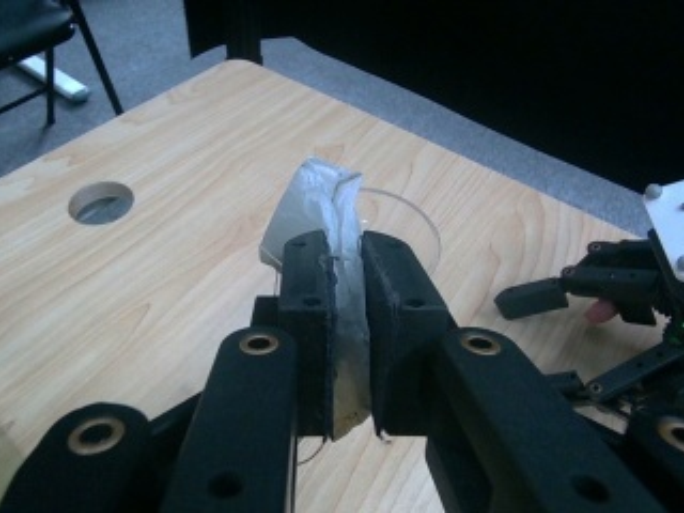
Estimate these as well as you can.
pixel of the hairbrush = not in frame
pixel of the silvery packet = 323,219
closer one (the spot at pixel 163,274, the spot at pixel 670,225) = spot at pixel 670,225
